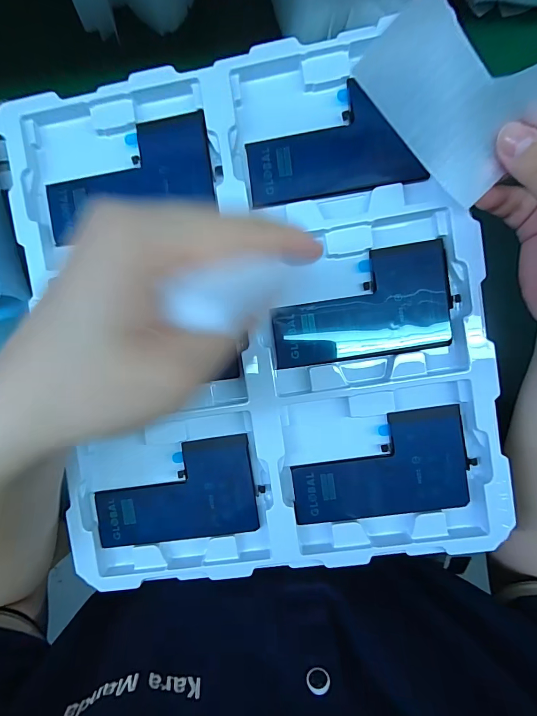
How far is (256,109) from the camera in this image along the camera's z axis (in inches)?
9.53

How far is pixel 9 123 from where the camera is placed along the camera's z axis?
0.758 feet

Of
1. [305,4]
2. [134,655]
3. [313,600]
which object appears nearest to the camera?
[134,655]

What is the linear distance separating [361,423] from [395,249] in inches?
4.38

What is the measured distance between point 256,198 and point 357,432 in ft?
0.535

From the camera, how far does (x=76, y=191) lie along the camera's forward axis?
238mm

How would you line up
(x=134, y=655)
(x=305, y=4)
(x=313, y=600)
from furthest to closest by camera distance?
(x=305, y=4) > (x=313, y=600) > (x=134, y=655)

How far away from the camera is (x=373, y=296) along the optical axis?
239mm

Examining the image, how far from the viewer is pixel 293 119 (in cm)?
24.2

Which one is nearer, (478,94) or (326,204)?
(478,94)

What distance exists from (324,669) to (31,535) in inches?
7.07

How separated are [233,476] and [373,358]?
11.9 cm

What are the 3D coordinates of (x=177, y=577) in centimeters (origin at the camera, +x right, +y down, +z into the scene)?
(-6.1, 14.8, 23.2)

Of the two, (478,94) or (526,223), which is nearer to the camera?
(478,94)

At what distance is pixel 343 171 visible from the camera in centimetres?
24.0

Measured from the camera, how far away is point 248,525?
23.5 cm

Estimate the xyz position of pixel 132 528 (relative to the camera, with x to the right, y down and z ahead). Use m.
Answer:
(-0.093, 0.116, 0.235)

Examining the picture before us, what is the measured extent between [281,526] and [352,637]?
2.76 inches

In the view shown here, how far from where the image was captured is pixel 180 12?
12.38 inches

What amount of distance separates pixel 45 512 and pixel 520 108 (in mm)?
327

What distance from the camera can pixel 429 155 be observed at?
204 millimetres

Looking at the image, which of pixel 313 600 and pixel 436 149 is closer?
pixel 436 149

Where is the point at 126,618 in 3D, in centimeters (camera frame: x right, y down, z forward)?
(-8.9, 16.5, 21.4)
